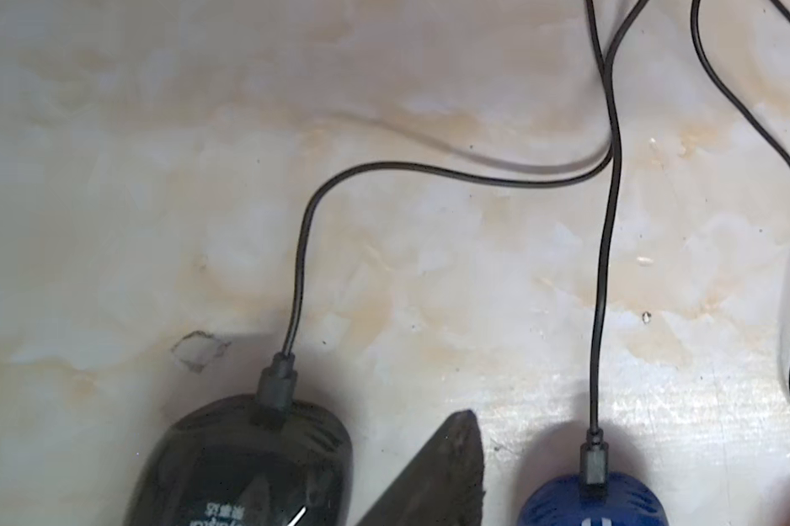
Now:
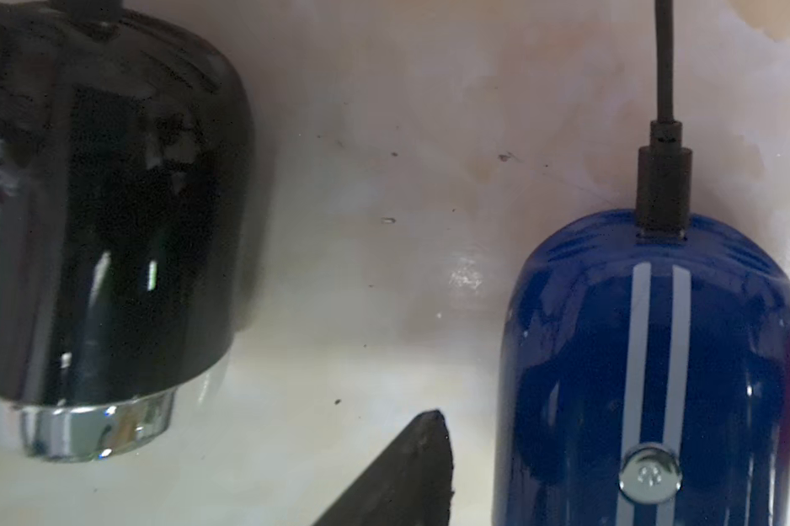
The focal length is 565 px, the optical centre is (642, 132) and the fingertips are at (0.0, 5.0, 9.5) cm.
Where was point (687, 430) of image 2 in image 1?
out of view
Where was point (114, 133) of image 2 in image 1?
[296, 488]
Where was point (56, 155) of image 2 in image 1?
[266, 509]
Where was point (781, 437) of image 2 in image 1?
out of view
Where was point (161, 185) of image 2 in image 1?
[314, 511]
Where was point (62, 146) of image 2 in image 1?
[269, 503]
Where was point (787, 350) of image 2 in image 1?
out of view
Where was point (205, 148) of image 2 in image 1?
[336, 477]
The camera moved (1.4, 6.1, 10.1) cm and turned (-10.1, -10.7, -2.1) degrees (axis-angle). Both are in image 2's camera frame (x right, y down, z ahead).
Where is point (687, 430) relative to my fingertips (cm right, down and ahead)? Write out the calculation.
Match in image 1: out of view, so can't triangulate
Depth by eye ≈ 9.3 cm
Right of the camera ≈ 0.7 cm
Down from the camera ≈ 4.6 cm
Offset = (right, down, depth) − fingertips = (0.7, 4.6, 9.3) − (0.0, 5.0, 9.5) = (0.7, -0.4, -0.2) cm
Would closing now pinch that exact spot? yes
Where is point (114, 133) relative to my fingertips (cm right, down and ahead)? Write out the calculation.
Match in image 1: (296, 488)
Lens distortion: small
Without the rotation = (296, 488) rotated by (10.1, 10.7, 2.1) degrees = (440, 330)
Parallax in x = 440 − 114 = 326 px
Pixels from centre = 440 − 642 = -202 px
Depth = (focal length × move right − pixels from centre × move ahead) / parallax = (565 × 1.4 − (-202) × 10.1) / 326 = (791 − (-2040.2)) / 326 = 2831.2 / 326 = 8.7 cm
Right of the camera = (x − centre x) × depth / focal length = (114 − 642) × 8.7 / 565 = -8.1 cm
Down from the camera = (y − centre y) × depth / focal length = (133 − 132) × 8.7 / 565 = 0.0 cm
Offset = (right, down, depth) − fingertips = (-8.1, 0.0, 8.7) − (0.0, 5.0, 9.5) = (-8.1, -5.0, -0.8) cm
Would closing now pinch that exact spot? no
